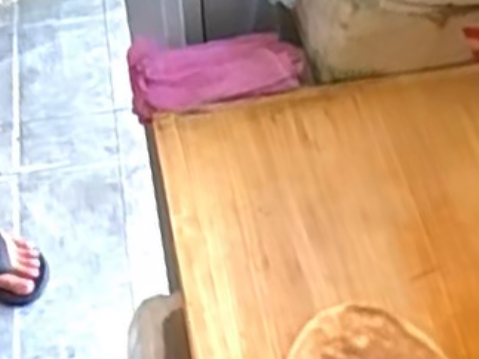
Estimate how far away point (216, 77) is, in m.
0.855
